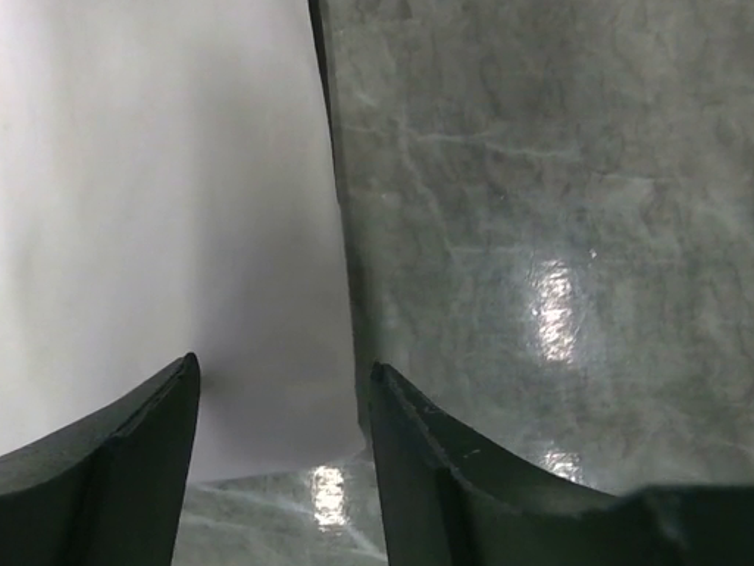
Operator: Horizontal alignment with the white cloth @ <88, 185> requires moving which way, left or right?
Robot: From what I can see, left.
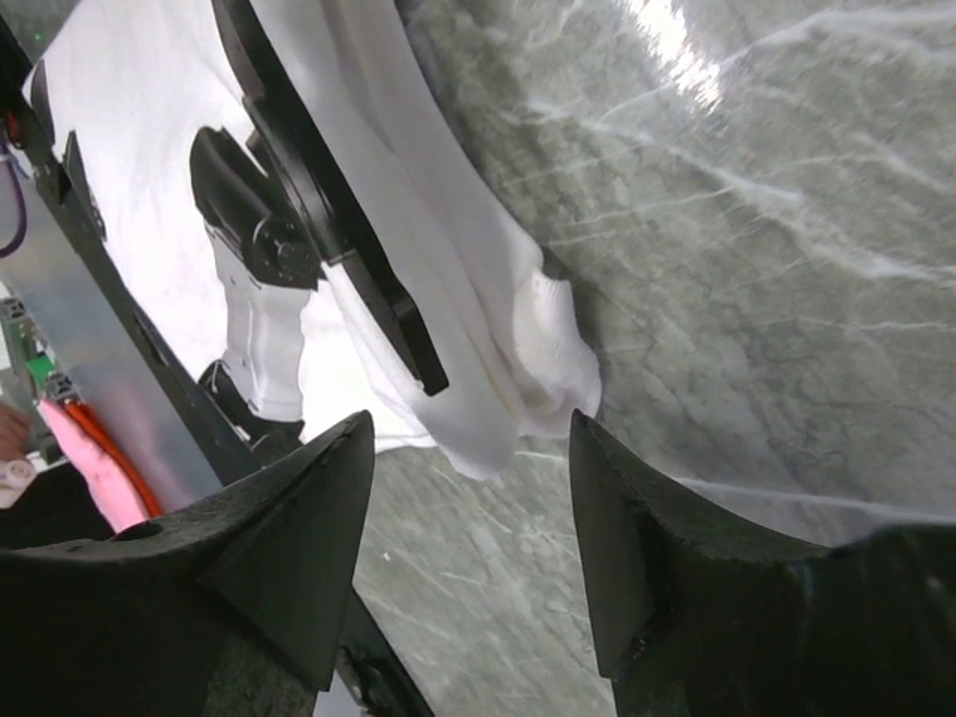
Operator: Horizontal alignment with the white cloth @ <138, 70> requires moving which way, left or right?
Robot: From what I can see, left.
